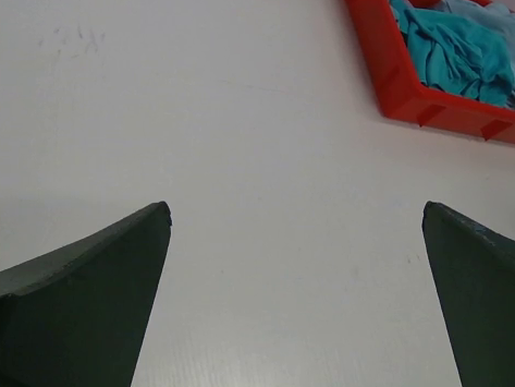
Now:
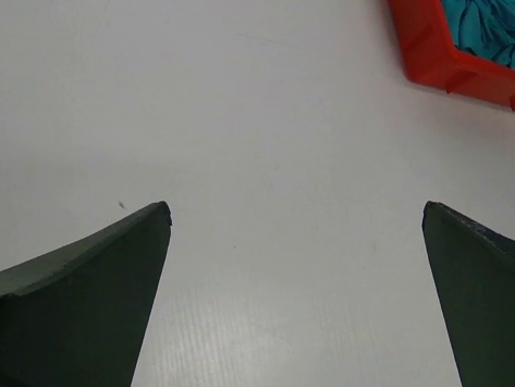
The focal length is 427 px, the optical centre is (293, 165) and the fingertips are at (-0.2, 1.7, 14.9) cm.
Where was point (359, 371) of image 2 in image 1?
out of view
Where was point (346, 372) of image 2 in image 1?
out of view
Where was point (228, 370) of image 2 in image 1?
out of view
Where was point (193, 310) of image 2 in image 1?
[184, 331]
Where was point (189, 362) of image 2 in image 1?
[181, 379]
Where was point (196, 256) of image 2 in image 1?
[186, 282]
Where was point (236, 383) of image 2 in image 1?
out of view
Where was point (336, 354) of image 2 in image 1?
[323, 373]
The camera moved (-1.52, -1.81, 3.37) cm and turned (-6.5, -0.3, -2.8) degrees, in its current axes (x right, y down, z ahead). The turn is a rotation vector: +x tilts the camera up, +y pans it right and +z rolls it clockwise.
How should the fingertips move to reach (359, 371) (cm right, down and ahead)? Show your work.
Same point in image 1: out of view, so can't triangulate
Depth by eye ≈ 34.6 cm
Right of the camera ≈ 5.5 cm
Down from the camera ≈ 16.7 cm
From the fingertips = (right, down, depth) - fingertips = (5.5, 16.7, 34.6) - (-0.2, 1.7, 14.9) = (5.7, 15.0, 19.7) cm
Between the fingers? no
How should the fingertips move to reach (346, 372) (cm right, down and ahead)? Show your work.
Same point in image 1: out of view, so can't triangulate
Depth by eye ≈ 34.0 cm
Right of the camera = (x - centre x) * depth / focal length = (346 - 293) * 34.0 / 427 = 4.2 cm
Down from the camera = (y - centre y) * depth / focal length = (372 - 165) * 34.0 / 427 = 16.5 cm
From the fingertips = (right, down, depth) - fingertips = (4.2, 16.5, 34.0) - (-0.2, 1.7, 14.9) = (4.4, 14.8, 19.1) cm
Between the fingers? no
